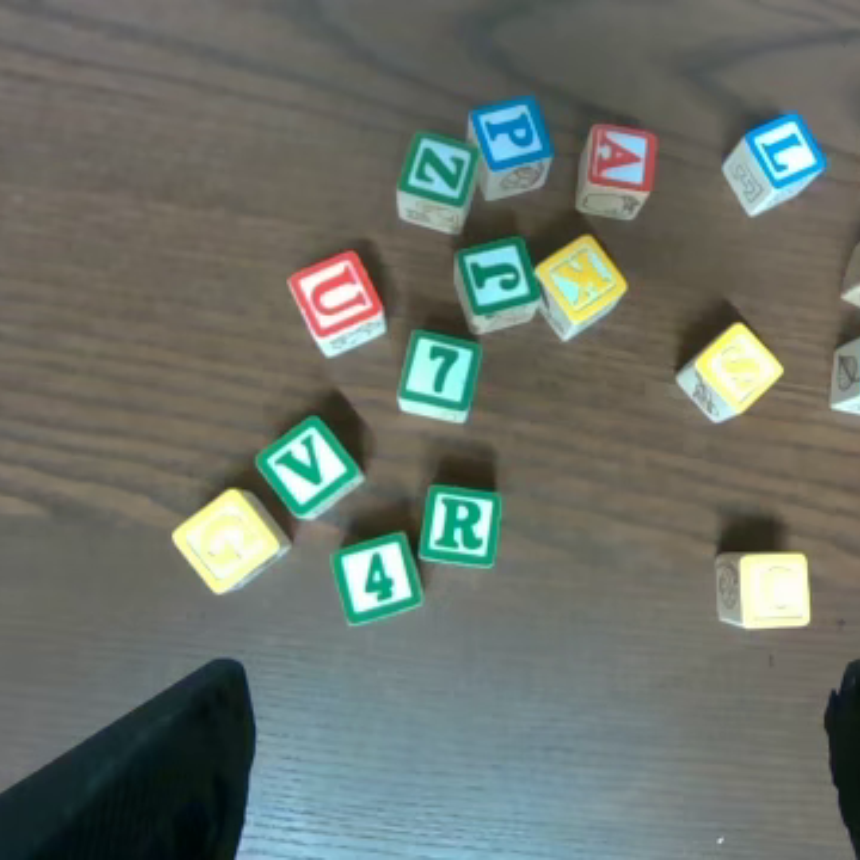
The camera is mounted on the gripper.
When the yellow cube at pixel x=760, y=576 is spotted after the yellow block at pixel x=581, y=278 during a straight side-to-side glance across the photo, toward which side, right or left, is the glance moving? Right.
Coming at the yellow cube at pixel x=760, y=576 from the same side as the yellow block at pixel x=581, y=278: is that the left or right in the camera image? Left.
